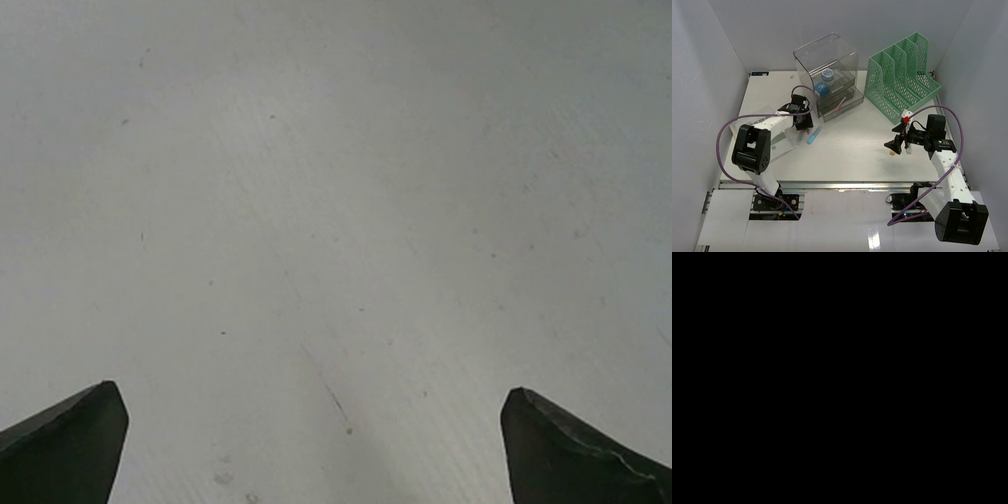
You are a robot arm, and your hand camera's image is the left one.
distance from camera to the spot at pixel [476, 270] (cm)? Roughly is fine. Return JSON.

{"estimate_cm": 31}

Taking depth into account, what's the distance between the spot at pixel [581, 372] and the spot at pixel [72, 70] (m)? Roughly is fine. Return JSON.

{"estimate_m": 0.28}

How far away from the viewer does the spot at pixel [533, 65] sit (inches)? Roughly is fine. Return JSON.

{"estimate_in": 13}

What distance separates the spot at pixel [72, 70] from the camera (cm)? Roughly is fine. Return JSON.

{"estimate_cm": 36}

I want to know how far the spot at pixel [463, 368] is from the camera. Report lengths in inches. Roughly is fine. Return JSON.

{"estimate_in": 11}

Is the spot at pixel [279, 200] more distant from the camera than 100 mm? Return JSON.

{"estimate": true}

